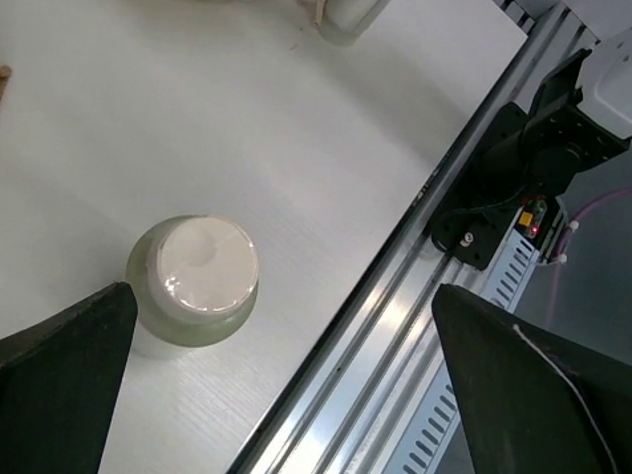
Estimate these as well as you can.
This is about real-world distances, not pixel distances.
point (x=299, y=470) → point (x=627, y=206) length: 494 mm
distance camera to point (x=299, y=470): 378 mm
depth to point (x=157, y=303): 236 mm
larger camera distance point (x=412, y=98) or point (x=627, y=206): Point (x=627, y=206)
